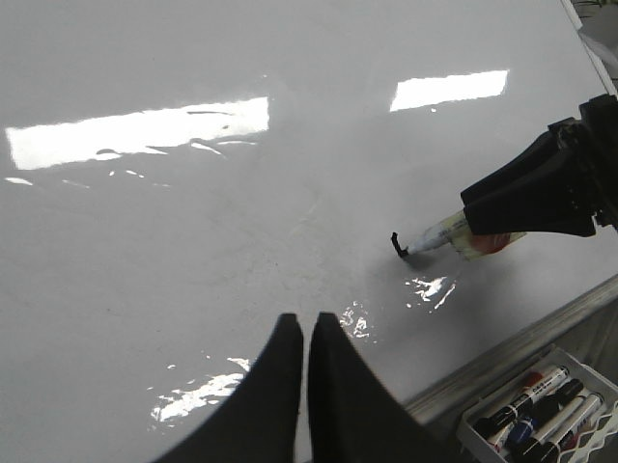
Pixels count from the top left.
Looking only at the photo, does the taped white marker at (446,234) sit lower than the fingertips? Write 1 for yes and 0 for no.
0
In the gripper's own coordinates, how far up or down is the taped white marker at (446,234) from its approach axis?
down: 5.9 centimeters
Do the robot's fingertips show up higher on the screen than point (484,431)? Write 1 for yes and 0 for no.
1
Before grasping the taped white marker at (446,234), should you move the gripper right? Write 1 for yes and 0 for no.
1
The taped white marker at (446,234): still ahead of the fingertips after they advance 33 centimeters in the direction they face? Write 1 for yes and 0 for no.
0
